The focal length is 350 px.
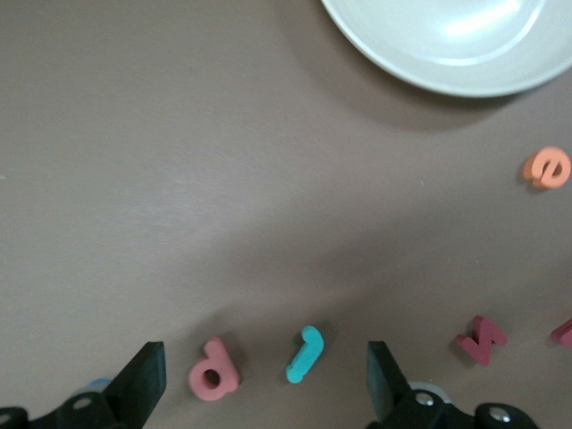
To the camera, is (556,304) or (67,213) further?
(556,304)

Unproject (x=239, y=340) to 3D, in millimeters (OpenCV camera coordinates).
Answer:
(-29, 73, 209)

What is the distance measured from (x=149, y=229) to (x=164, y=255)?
1.8 centimetres

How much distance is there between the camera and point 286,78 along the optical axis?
0.705 ft

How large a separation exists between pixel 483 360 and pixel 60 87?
307mm

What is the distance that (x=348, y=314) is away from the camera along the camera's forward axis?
0.215 m

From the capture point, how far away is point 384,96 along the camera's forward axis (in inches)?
8.66

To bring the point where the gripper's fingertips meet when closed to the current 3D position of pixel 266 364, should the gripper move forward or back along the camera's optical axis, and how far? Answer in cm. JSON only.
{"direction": "forward", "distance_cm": 4.6}

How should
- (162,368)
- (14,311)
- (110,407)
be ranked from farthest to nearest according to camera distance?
(14,311)
(162,368)
(110,407)

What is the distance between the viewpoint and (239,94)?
8.36 inches

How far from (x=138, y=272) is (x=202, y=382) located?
0.075 m

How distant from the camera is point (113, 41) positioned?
207 mm

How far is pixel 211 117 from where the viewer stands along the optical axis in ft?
0.691

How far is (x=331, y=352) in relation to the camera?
0.213 m

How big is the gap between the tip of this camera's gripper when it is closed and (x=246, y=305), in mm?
49

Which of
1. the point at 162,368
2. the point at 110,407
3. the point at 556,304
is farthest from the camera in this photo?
the point at 556,304

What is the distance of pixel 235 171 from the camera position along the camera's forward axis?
0.692 ft

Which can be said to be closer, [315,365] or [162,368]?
[162,368]

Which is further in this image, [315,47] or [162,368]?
[315,47]

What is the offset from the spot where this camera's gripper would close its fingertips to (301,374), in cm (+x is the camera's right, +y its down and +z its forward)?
(1.8, 3.0, 4.0)

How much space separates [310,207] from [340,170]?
0.100 feet

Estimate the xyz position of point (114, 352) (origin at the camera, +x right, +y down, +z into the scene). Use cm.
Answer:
(-10.2, 7.9, 20.2)

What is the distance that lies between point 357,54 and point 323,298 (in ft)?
0.512

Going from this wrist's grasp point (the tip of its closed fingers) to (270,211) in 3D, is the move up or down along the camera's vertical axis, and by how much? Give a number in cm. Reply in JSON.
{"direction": "up", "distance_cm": 6.7}

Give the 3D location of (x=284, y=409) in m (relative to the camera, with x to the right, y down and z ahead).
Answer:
(-0.003, 0.117, 0.210)

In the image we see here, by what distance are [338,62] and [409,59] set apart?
43mm

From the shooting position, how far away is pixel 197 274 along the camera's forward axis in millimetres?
208
